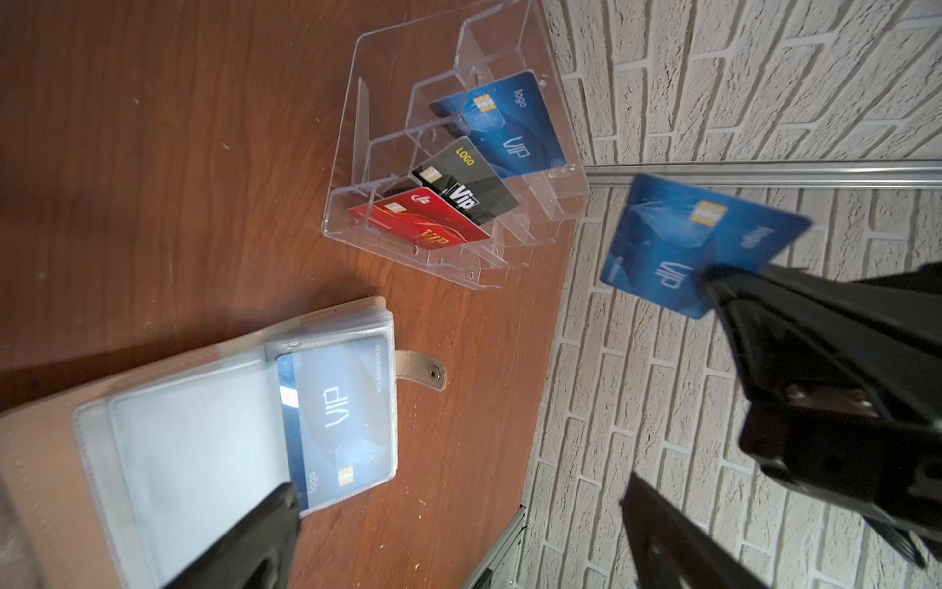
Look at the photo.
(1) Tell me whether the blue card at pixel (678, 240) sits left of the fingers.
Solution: No
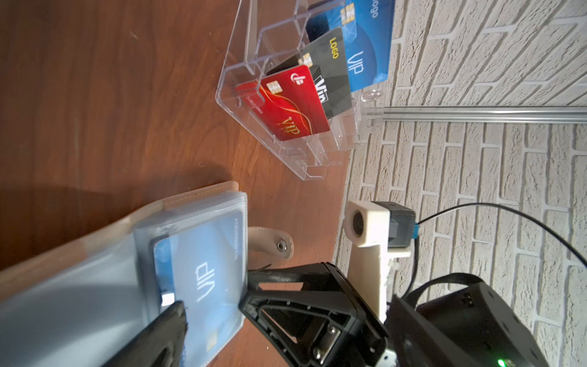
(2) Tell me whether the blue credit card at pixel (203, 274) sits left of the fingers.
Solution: Yes
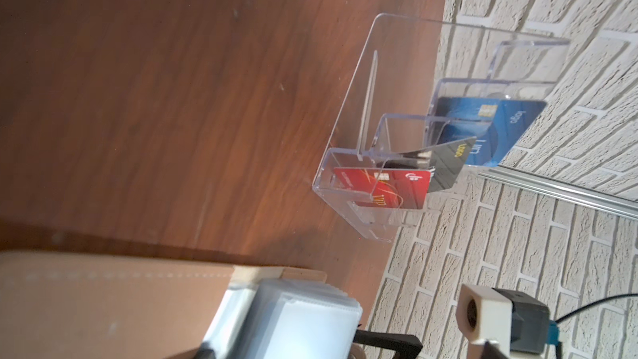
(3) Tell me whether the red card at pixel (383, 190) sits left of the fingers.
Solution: No
